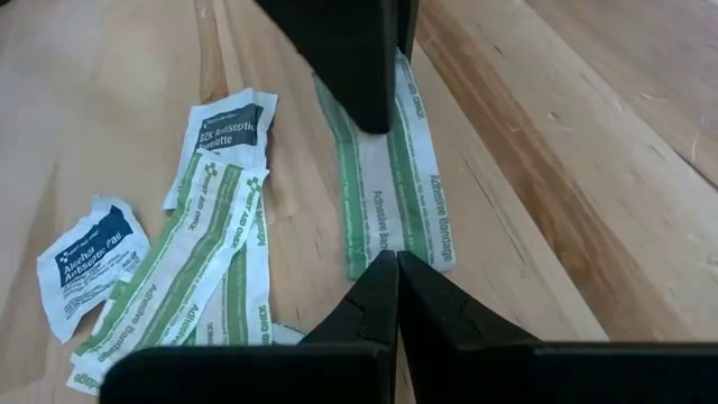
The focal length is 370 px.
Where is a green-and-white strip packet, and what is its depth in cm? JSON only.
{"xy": [393, 192], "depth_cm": 12.6}
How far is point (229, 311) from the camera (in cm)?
12.4
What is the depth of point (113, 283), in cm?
14.4
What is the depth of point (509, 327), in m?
0.062
